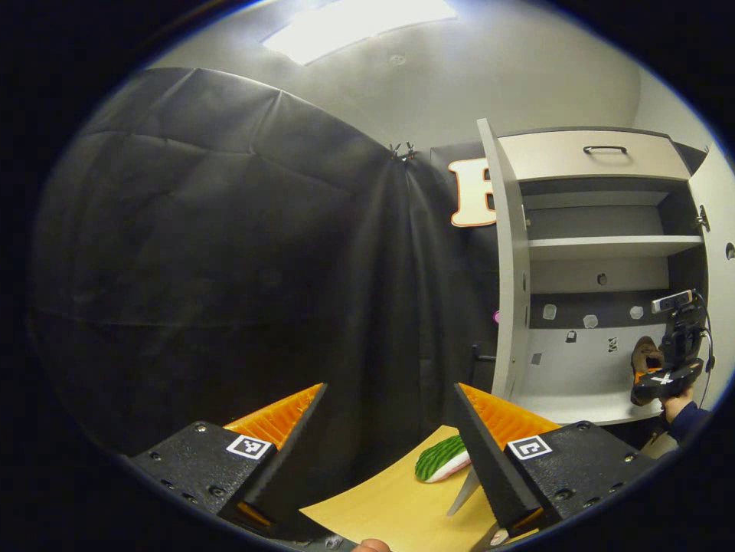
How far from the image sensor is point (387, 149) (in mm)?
916

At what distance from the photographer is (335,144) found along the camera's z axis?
2.229 feet

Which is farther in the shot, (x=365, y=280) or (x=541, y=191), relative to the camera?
(x=365, y=280)

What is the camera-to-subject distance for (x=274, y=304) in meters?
0.48

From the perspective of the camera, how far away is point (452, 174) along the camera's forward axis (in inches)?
35.63

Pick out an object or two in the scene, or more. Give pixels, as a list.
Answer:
- table (393, 506)

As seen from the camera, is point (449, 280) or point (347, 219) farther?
point (449, 280)

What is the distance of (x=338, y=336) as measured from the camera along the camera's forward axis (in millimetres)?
599

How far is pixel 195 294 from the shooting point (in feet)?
1.16

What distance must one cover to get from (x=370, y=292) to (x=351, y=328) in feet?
0.47

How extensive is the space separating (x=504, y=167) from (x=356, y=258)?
48.7 cm

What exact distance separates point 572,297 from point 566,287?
0.04 metres

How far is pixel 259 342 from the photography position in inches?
17.17

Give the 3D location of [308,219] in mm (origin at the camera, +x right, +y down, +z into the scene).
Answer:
(-148, -158, 585)

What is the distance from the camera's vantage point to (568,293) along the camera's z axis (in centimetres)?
53.0

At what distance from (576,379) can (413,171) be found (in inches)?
43.65

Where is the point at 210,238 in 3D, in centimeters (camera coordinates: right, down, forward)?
(-29.6, -7.9, 38.9)

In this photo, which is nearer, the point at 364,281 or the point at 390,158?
the point at 364,281
